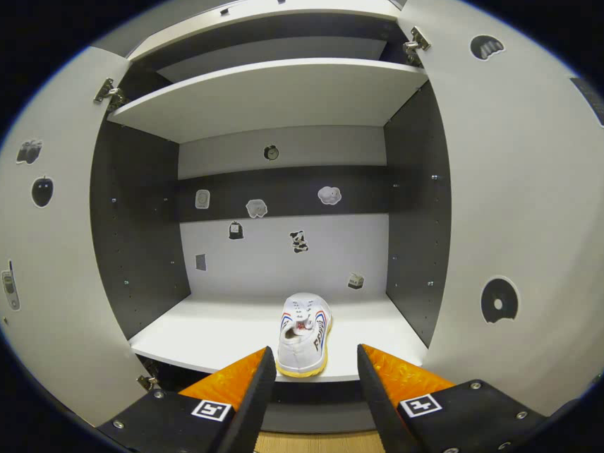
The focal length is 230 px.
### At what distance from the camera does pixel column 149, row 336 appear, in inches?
12.0 inches

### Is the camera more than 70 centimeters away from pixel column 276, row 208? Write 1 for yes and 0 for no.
0

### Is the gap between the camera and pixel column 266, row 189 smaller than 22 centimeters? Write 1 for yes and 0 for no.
0

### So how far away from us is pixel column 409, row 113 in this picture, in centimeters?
30.6 centimeters

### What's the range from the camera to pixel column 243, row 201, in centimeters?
49.8 centimeters

